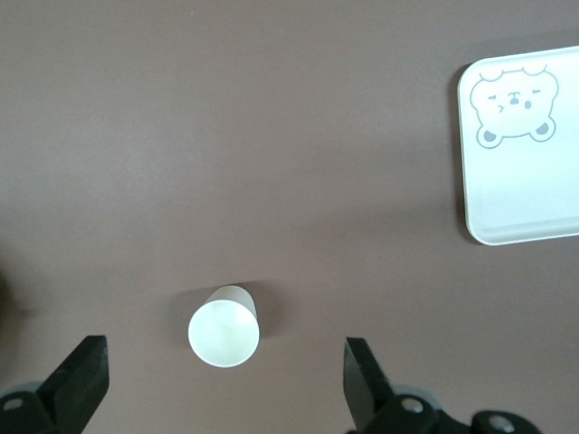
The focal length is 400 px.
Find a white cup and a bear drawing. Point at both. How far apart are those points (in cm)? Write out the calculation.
White cup: at (223, 329), depth ≈ 44.3 cm
Bear drawing: at (513, 104), depth ≈ 47.1 cm
Offset across the image ≈ 42.7 cm
Depth offset = 47.1 - 44.3 = 2.8 cm
Distance = √(offset across the image² + depth offset²) = √(42.7² + 2.8²) = 42.8 cm
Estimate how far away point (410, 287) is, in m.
0.51
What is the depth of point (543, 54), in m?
0.46
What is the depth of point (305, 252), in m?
0.50
